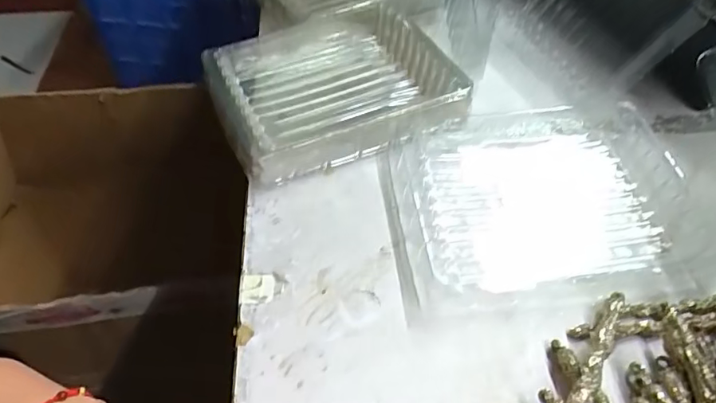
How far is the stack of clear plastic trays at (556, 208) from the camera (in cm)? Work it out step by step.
Endpoints: (386, 214), (683, 194)
True span ≈ 20.5 cm
Apparent span = √((683 - 386)² + (214 - 194)²) = 298 px
Focal length ≈ 520 px
Depth = focal length · true span / apparent span = 520 · 20.5 / 298 = 35.8 cm
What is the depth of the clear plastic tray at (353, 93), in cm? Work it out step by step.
Endpoints: (225, 133), (448, 57)
True span ≈ 19.3 cm
Apparent span = √((448 - 225)² + (133 - 57)²) = 236 px
Depth = focal length · true span / apparent span = 520 · 19.3 / 236 = 42.5 cm
